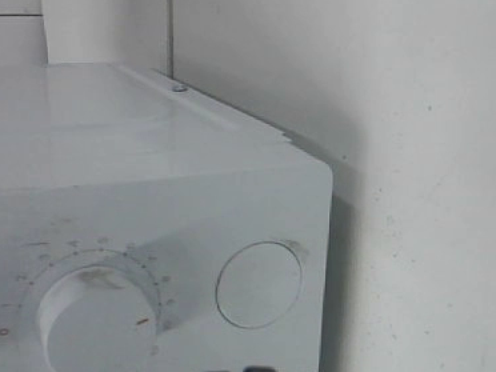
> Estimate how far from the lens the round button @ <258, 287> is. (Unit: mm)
248 millimeters
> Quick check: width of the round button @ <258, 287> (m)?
0.035 meters
